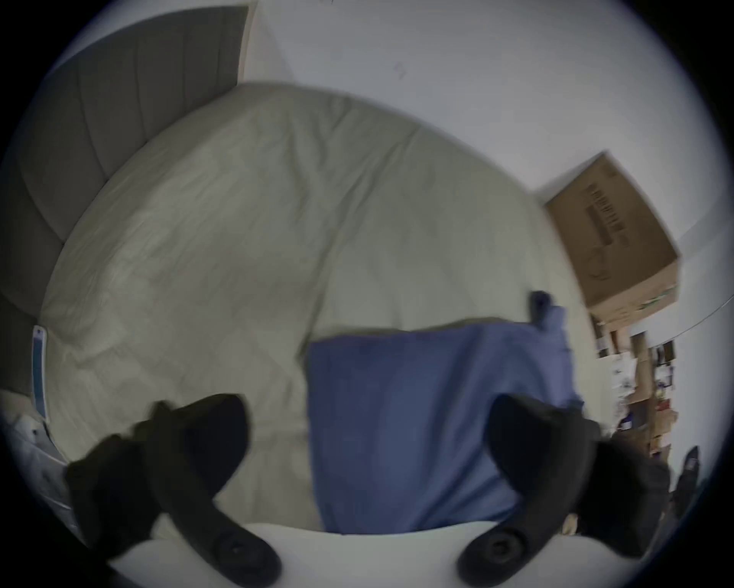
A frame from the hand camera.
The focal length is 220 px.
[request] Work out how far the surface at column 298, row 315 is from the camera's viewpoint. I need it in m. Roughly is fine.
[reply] Maybe 0.23 m.
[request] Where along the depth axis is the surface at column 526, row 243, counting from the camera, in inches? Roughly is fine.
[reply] I'd estimate 19 in.
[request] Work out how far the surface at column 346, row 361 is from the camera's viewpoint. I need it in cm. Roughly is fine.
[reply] 21 cm.
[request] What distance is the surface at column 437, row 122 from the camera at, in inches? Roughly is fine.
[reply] Close to 25 in.
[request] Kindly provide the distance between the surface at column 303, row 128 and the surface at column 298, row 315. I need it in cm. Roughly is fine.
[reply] Roughly 42 cm.
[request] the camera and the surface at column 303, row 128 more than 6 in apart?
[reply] yes
